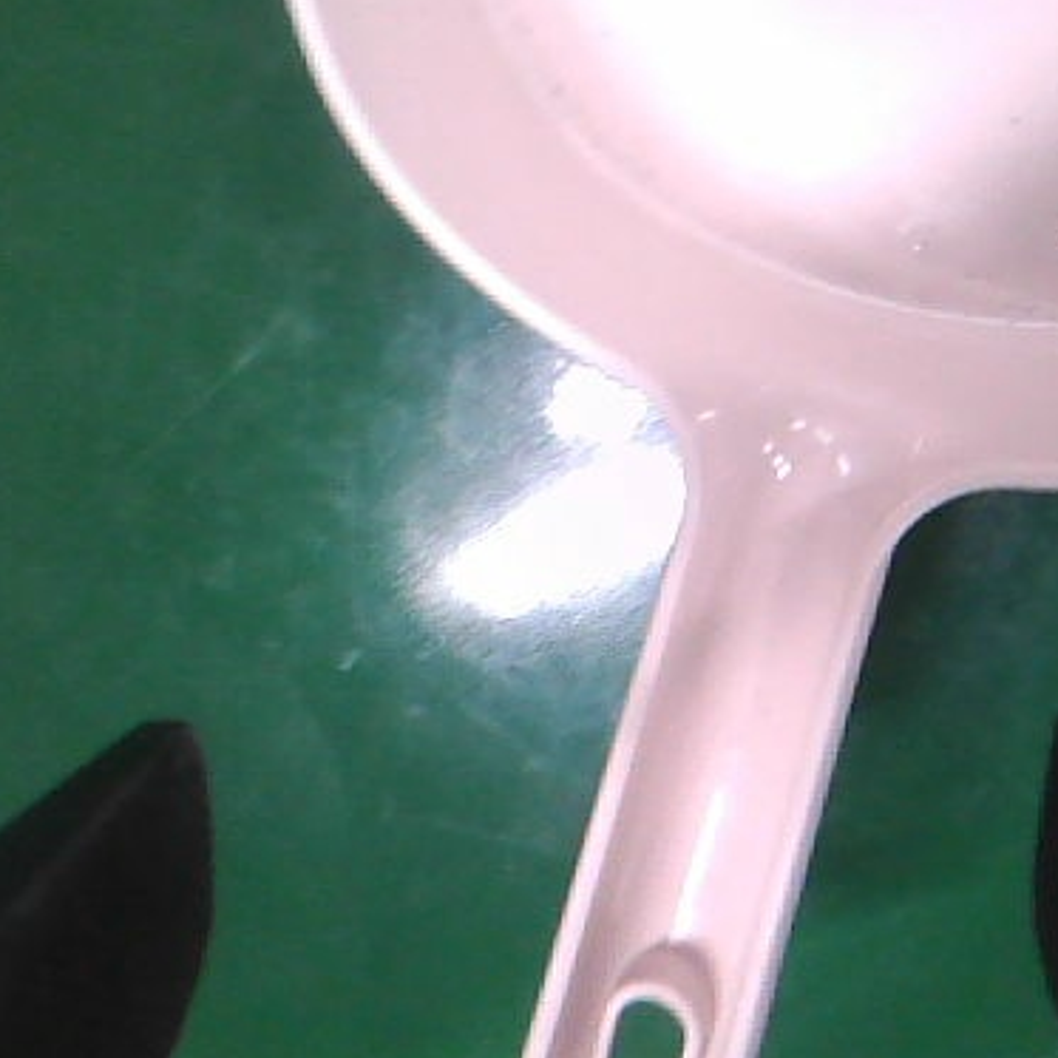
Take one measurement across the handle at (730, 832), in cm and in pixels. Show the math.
Real size ~ 2.8 cm
Edges: (601, 797), (806, 853)
Size in pixels = sqrt((806 - 601)**2 + (853 - 797)**2) = 213 px
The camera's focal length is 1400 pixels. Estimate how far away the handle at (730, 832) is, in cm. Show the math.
Depth = focal length * real size / size in pixels = 1400 * 2.8 / 213 = 18.4 cm
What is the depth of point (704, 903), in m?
0.186
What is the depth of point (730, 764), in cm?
18.6
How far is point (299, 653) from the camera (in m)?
0.293
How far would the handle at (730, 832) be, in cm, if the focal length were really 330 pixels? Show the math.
Depth = focal length * real size / size in pixels = 330 * 2.8 / 213 = 4.3 cm
